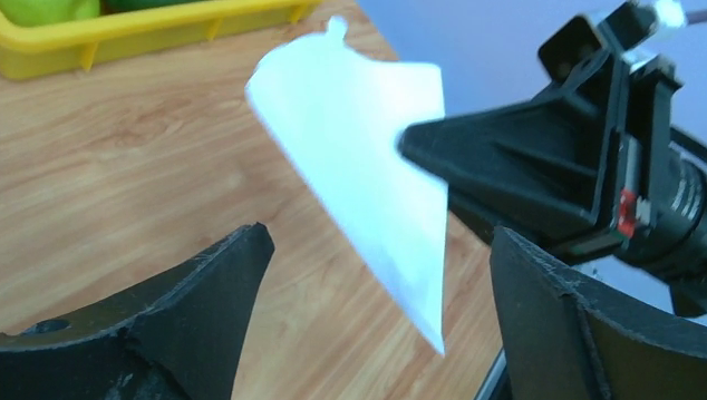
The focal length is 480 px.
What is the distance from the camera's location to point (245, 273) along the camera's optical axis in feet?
0.448

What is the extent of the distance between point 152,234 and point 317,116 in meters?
0.247

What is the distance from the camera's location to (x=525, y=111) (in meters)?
0.202

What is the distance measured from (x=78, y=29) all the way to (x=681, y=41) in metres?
0.611

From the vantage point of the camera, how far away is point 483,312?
52.3 cm

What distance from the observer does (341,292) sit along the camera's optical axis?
0.429 meters

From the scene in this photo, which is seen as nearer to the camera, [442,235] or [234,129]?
[442,235]

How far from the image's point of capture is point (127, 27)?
1.157 ft

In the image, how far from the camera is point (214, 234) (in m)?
0.384

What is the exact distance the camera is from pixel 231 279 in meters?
0.122

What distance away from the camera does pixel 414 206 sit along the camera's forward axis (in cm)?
18.1

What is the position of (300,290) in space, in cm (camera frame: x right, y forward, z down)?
(-4.3, 40.6, 7.4)

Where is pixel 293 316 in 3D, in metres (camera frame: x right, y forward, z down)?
(-0.047, 0.391, 0.093)

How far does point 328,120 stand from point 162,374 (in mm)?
96

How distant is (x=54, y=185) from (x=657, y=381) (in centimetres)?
36.5

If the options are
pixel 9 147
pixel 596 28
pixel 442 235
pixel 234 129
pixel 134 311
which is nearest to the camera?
pixel 134 311

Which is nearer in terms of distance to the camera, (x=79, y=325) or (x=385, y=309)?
(x=79, y=325)

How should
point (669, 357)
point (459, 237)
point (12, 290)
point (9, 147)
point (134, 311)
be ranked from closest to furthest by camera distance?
point (669, 357)
point (134, 311)
point (12, 290)
point (9, 147)
point (459, 237)

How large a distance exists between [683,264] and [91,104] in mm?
402

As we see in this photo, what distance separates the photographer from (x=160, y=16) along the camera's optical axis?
1.226ft

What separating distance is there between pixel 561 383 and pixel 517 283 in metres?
0.032

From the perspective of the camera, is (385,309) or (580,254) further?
(385,309)

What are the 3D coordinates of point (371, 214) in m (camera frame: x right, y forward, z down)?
(0.006, 0.167, 0.005)
